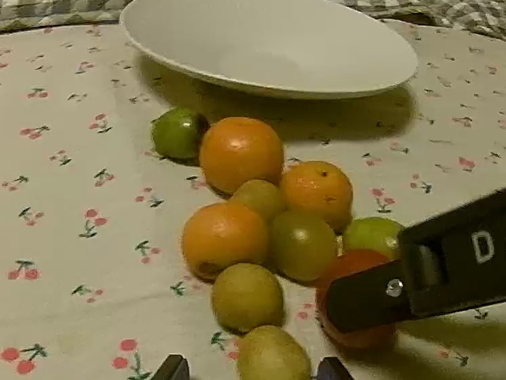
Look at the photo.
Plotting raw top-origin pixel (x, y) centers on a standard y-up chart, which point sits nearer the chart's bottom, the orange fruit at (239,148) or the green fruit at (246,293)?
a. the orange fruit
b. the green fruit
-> a
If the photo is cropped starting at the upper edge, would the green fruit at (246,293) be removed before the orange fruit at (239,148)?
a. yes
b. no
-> b
